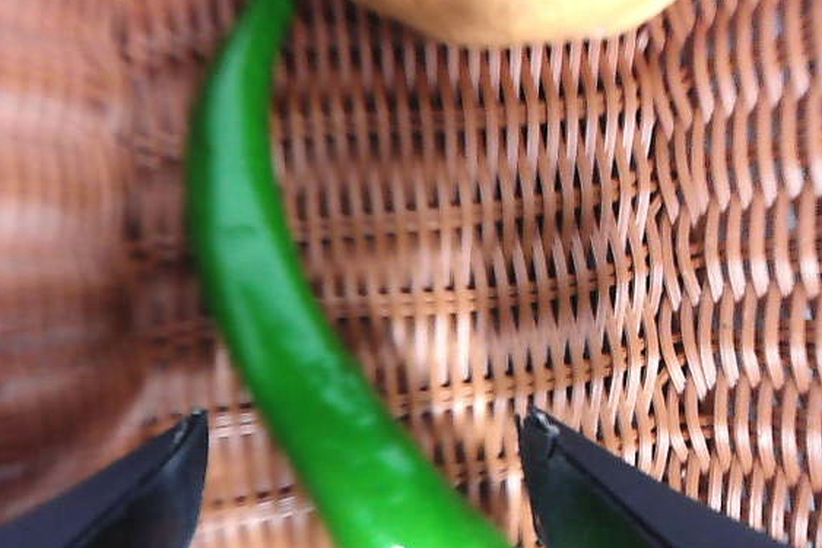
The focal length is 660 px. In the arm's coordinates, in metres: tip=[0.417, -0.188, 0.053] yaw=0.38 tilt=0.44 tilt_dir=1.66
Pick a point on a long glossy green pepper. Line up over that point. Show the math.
Long glossy green pepper: at (311, 383)
Where the gripper would land: (366, 431)
Error right in the image ≈ -0.011 m
Error up in the image ≈ 0.010 m
Image right, in the arm's axes = (cos(yaw), sin(yaw)) = (cos(0.38), sin(0.38)) = (0.929, 0.371)
Image up, in the arm's axes = (-sin(yaw), cos(yaw)) = (-0.371, 0.929)
Move = error right * image right + error up * image up = -0.011 * (0.929, 0.371) + 0.010 * (-0.371, 0.929) = (-0.014, 0.005) m
New position = tip + move = (0.417, -0.188) + (-0.014, 0.005) = (0.403, -0.183) m
Length of the move = sqrt((-0.014)^2 + 0.005^2) = 0.015 m
Lined up already (within 0.02 m)? 0.015 < 0.02, so yes
